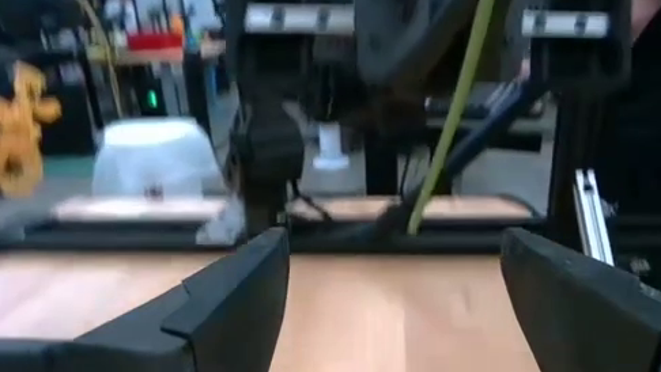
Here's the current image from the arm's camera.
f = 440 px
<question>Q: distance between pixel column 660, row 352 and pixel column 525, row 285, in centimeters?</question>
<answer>4.0 centimeters</answer>
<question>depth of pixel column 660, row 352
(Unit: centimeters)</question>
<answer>5.8 centimeters</answer>
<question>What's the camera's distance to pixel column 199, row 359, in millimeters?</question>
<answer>63 millimeters</answer>
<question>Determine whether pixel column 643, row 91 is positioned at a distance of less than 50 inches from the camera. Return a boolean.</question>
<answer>True</answer>
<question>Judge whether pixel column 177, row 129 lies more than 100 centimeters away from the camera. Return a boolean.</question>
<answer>True</answer>
